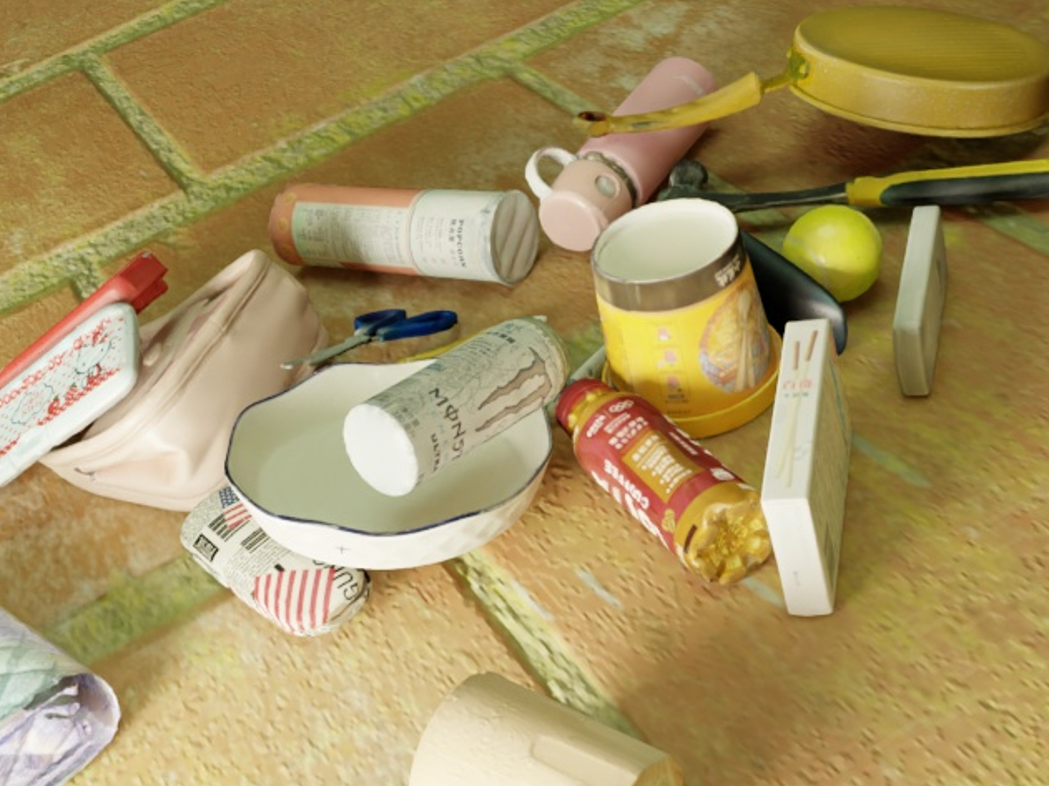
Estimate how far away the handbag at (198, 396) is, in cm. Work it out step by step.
Edges: (286, 269), (111, 499)
Physical size parallel to the image plane ≈ 21.2 cm
Size in the image = √((286 − 111)² + (499 − 269)²) = 289 px
Focal length ≈ 1530 px
Depth = focal length × physical size ÷ size in the image = 1530 × 21.2 ÷ 289 = 112.2 cm
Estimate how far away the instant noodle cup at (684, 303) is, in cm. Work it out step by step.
Edges: (696, 197), (696, 438)
Physical size parallel to the image plane ≈ 15.3 cm
Size in the image = 438 − 197 = 241 px
Depth = focal length × physical size ÷ size in the image = 1530 × 15.3 ÷ 241 = 97.1 cm
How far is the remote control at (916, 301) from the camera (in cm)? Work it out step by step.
Edges: (932, 205), (905, 396)
Physical size parallel to the image plane ≈ 12.1 cm
Size in the image = √((932 − 905)² + (396 − 205)²) = 193 px
Depth = focal length × physical size ÷ size in the image = 1530 × 12.1 ÷ 193 = 95.9 cm
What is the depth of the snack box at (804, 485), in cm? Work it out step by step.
Edges: (821, 318), (789, 614)
Physical size parallel to the image plane ≈ 16.5 cm
Size in the image = √((821 − 789)² + (614 − 318)²) = 298 px
Depth = focal length × physical size ÷ size in the image = 1530 × 16.5 ÷ 298 = 84.7 cm
